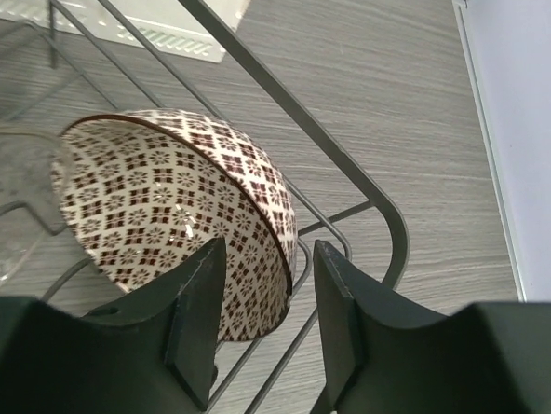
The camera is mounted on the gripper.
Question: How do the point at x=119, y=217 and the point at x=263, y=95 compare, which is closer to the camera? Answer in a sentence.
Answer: Between the point at x=119, y=217 and the point at x=263, y=95, the one more in the foreground is the point at x=119, y=217.

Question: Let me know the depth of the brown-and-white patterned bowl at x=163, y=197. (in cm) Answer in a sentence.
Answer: The picture puts the brown-and-white patterned bowl at x=163, y=197 at a depth of 19.4 cm.

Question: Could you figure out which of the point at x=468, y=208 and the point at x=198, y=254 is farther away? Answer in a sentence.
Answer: Ranking the point at x=468, y=208 and the point at x=198, y=254 by depth, the farther comes out as the point at x=468, y=208.

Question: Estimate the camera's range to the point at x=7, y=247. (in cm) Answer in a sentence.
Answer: The point at x=7, y=247 is at a depth of 19.4 cm.

